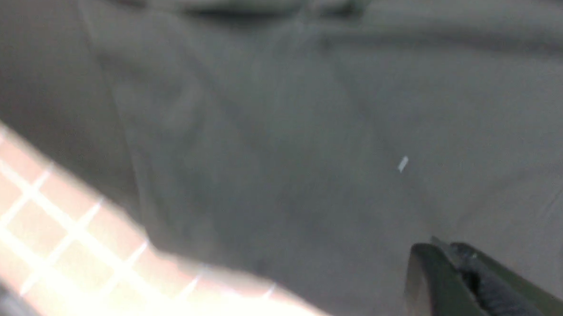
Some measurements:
<question>Say whether pixel (15,166) is located less than 50 centimeters from the camera that shot this.</question>
<answer>Yes</answer>
<question>Range to pixel (168,176)?</question>
<answer>Approx. 32.2 centimeters</answer>
<question>Where along the depth axis is pixel (349,162), counting from the camera?</question>
<answer>Approx. 32.8 centimeters</answer>
<question>How far back from the lens is pixel (266,39)?</question>
<answer>Approx. 33.2 centimeters</answer>
